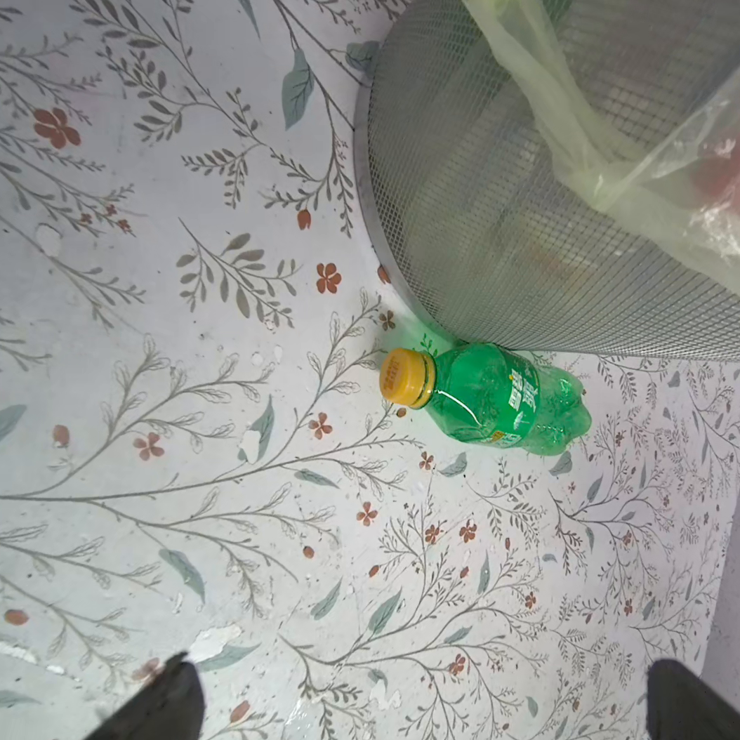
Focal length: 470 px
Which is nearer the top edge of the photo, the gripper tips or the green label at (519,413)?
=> the green label at (519,413)
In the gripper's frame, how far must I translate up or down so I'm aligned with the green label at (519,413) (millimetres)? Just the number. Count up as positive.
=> -41
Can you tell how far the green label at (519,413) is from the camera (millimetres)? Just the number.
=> 291
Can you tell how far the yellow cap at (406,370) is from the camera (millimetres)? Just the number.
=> 258
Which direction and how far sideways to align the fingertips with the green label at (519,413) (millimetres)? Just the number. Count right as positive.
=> 51
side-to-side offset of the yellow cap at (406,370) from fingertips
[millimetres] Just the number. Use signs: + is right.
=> -17
